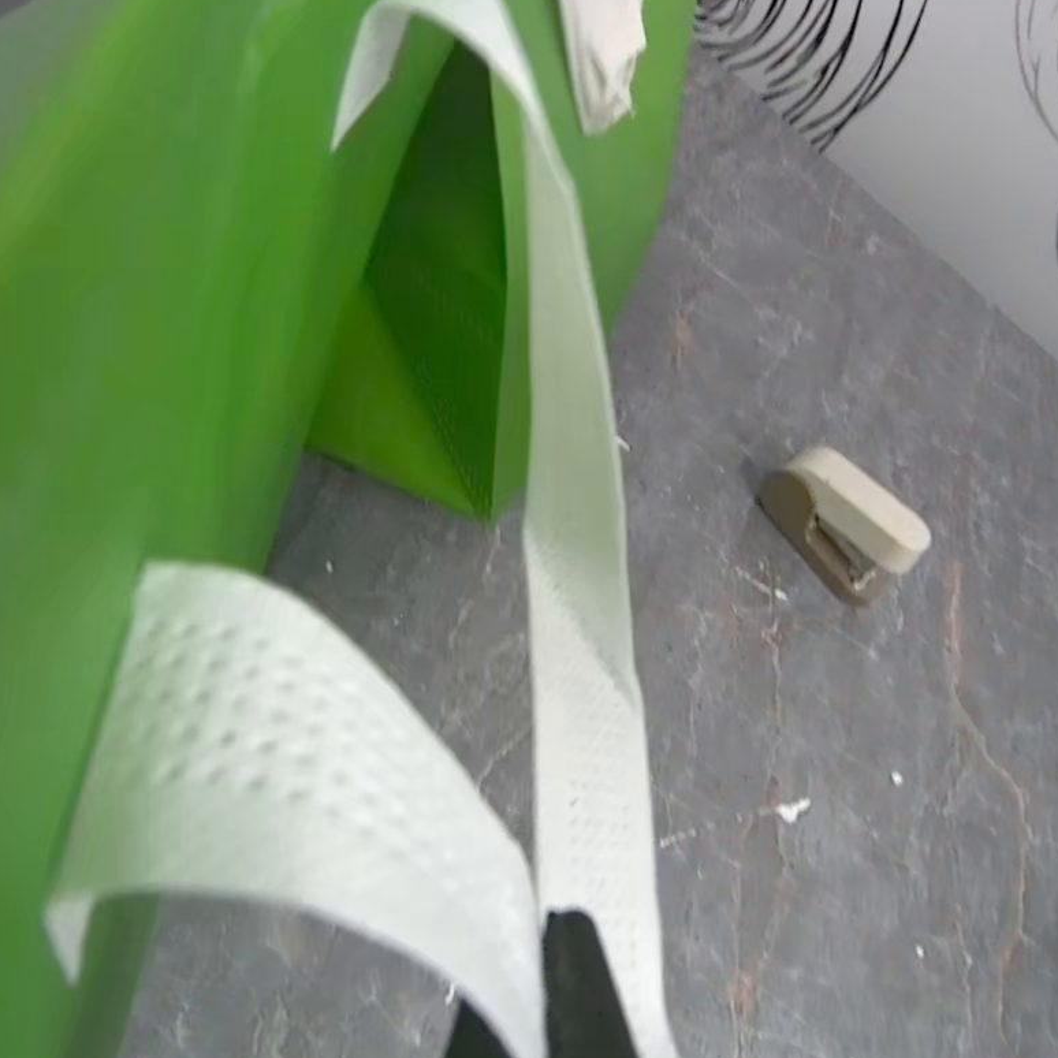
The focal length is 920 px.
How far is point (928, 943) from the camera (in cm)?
32.2
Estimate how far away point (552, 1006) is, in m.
0.078
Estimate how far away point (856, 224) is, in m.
0.588
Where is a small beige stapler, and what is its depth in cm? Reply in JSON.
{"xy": [856, 531], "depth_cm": 38.2}
